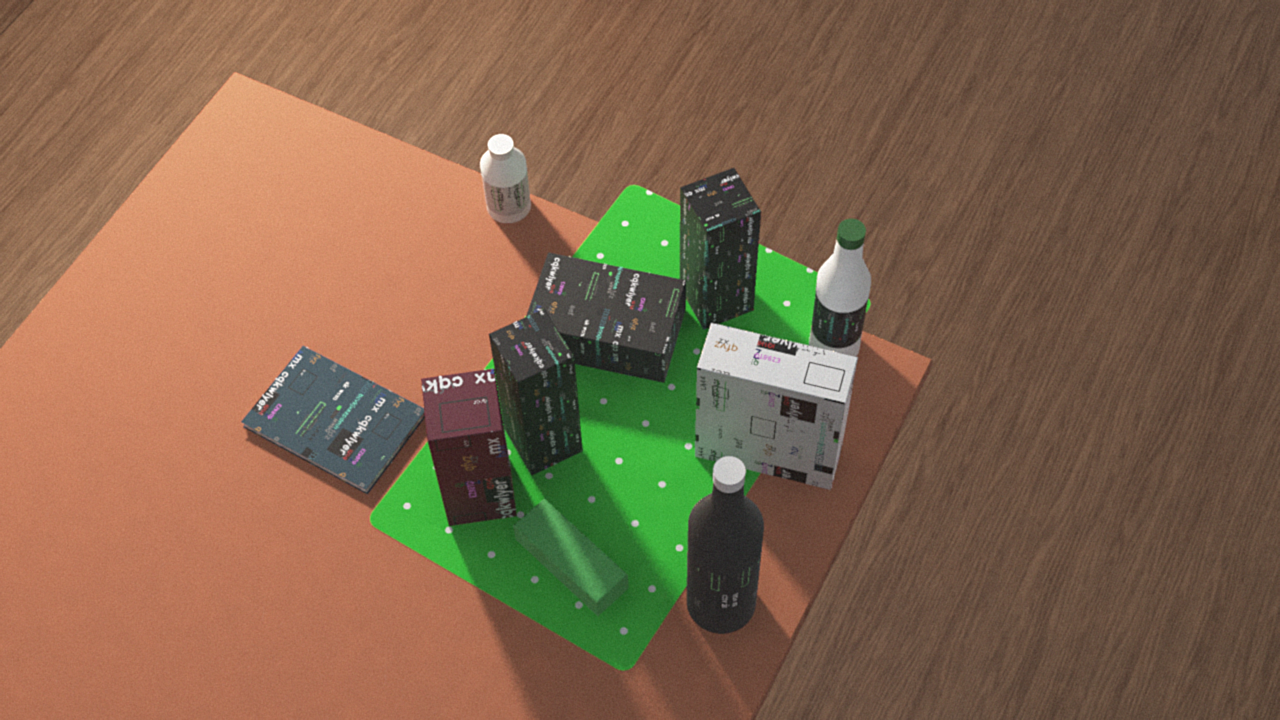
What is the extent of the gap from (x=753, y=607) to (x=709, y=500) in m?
0.217

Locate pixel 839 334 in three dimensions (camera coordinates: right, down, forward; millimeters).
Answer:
(229, -29, 1928)

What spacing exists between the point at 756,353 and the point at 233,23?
82.82 inches

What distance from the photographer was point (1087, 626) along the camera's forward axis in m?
2.763

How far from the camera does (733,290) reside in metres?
1.972

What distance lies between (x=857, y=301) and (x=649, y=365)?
0.254 meters

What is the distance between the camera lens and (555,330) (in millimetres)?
1774

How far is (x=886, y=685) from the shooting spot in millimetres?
2714

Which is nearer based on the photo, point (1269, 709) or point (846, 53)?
point (1269, 709)

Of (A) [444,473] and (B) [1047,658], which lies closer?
(A) [444,473]

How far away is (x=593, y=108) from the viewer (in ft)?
11.042

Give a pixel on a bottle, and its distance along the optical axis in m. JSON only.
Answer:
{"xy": [724, 552], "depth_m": 1.648}

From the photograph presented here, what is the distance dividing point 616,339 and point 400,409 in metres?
0.264

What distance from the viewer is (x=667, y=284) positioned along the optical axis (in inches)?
77.79

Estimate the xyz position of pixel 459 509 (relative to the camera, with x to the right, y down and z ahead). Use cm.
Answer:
(-19.9, 16.5, 185.3)

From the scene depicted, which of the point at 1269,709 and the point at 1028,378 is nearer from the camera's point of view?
the point at 1269,709

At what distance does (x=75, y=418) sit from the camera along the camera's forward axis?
1.966 m

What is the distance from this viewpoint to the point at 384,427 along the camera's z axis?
193.9 centimetres
